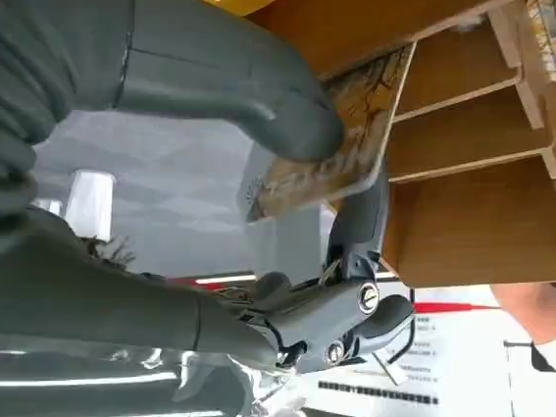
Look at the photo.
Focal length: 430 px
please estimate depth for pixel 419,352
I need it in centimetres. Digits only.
520
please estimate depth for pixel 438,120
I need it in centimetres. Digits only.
16
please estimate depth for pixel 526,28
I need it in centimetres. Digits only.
13
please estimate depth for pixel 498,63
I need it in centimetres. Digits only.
12
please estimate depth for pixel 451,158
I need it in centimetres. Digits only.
15
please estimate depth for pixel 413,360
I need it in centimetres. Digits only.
522
